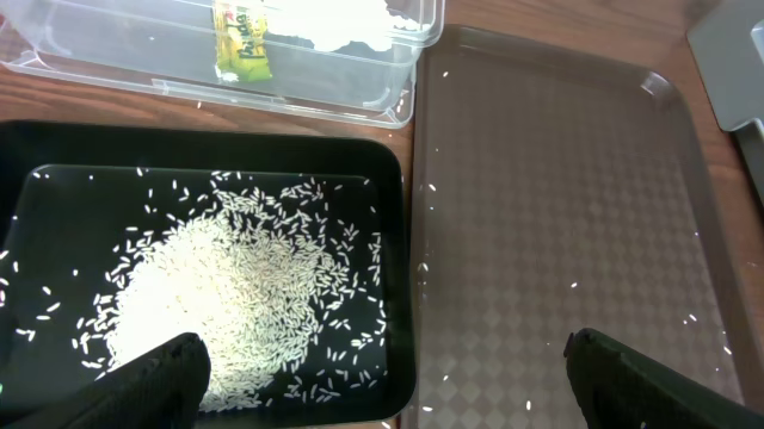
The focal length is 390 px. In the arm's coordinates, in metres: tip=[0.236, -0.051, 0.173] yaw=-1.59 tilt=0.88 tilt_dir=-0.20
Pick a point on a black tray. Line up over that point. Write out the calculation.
Black tray: pixel (60, 236)
Spot straight below the gripper: (324, 371)
Gap right in the picture ≈ -0.182 m
Gap up in the picture ≈ 0.081 m
Picture right, in the arm's axes = (cos(yaw), sin(yaw)) = (cos(-1.59), sin(-1.59)) = (-0.019, -1.000)
Picture up, in the arm's axes = (-sin(yaw), cos(yaw)) = (1.000, -0.019)
Move = gap right × picture right + gap up × picture up = -0.182 × (-0.019, -1.000) + 0.081 × (1.000, -0.019) = (0.084, 0.180) m
New position = tip + move = (0.236, -0.051) + (0.084, 0.180) = (0.320, 0.129) m
Length of the move = √(0.084² + 0.180²) = 0.199 m
Already lined up (within 0.02 m)? 0.199 ≥ 0.02, so no
